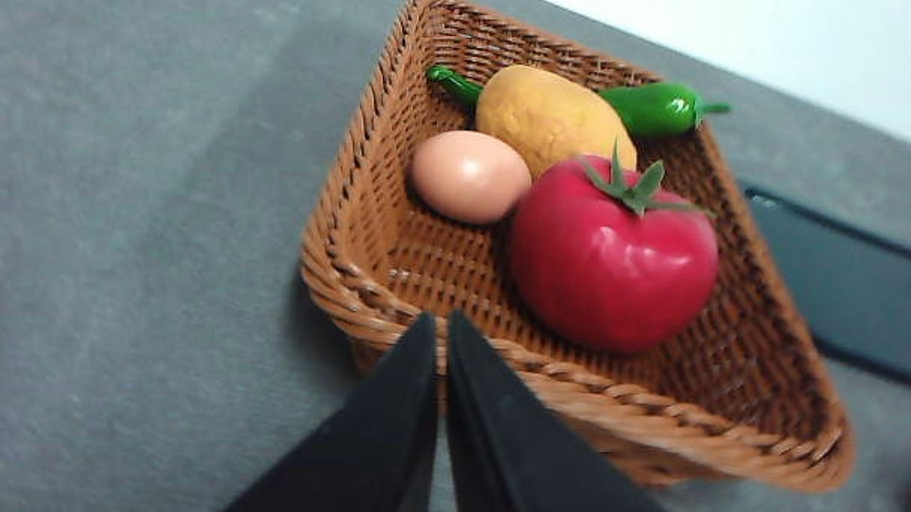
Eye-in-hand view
Question: Could the gripper sweep through the whole right half of the photo and hit the red tomato at pixel 614,257?
(1) no
(2) yes
Answer: 2

Question: Suppose a sound pulse were emitted from the camera. Which would it hit later, the red tomato at pixel 614,257 or the green chili at pixel 653,108?
(1) the red tomato
(2) the green chili
Answer: 2

Question: Would the green chili at pixel 653,108 need a longer hook than the red tomato at pixel 614,257 to pull it in to the camera?
(1) yes
(2) no
Answer: 1

Question: Which way, right or left, should a helper shove the orange-yellow fruit at pixel 554,117, as seen by the camera, so the gap between it and the gripper shrinks?
(1) left
(2) right
Answer: 1

Question: If this photo is mirrored horizontally, which side of the red tomato at pixel 614,257 will the pale egg at pixel 470,176 be on, right or left?
(1) right
(2) left
Answer: 1

Question: Which side edge of the image is the green chili at pixel 653,108 not close to, left or right?
(1) left
(2) right
Answer: 1

